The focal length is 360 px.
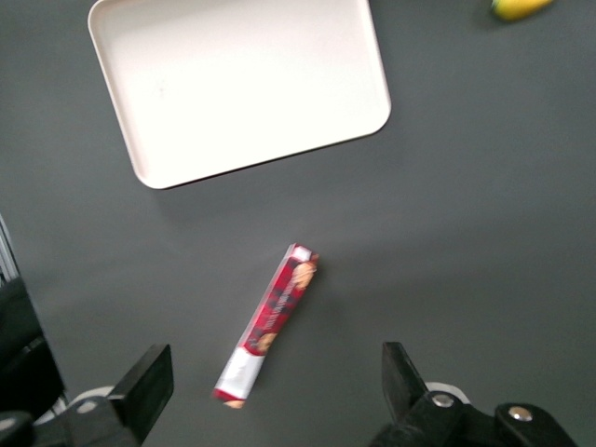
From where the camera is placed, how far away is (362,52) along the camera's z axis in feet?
1.672

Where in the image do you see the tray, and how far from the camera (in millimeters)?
(237,83), 524 millimeters

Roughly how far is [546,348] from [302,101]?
0.536 meters

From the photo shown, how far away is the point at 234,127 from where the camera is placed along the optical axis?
0.534 m

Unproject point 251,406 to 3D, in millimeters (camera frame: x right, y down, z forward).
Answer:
(-80, 292, 590)

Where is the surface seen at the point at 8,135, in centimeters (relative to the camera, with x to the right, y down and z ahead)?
(-43.4, -13.8, 53.5)

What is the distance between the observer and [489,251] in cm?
54.9

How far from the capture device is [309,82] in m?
0.522

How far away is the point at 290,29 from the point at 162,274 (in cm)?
41.3

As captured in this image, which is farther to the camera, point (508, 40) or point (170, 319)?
point (170, 319)

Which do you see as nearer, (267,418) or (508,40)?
(508,40)

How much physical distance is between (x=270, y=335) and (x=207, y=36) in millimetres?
430

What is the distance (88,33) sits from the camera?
511 millimetres

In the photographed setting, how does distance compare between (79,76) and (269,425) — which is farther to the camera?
(269,425)

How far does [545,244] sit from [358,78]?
37.4cm

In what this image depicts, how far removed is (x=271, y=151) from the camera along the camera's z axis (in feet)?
1.761

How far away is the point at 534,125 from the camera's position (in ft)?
1.691

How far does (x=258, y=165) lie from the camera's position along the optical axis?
539 millimetres
